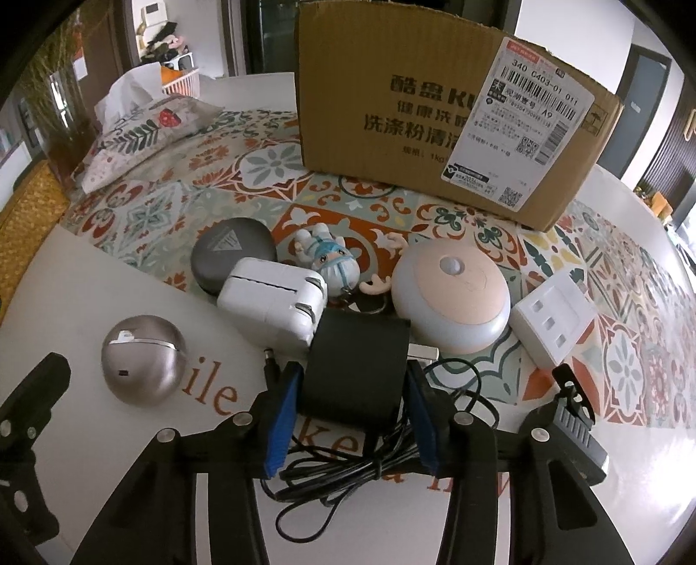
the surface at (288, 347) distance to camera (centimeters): 12.2
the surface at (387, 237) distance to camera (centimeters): 18.4
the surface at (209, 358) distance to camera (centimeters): 13.5
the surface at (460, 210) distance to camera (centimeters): 20.6
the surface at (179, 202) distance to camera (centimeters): 20.2
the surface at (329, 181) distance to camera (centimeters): 21.6
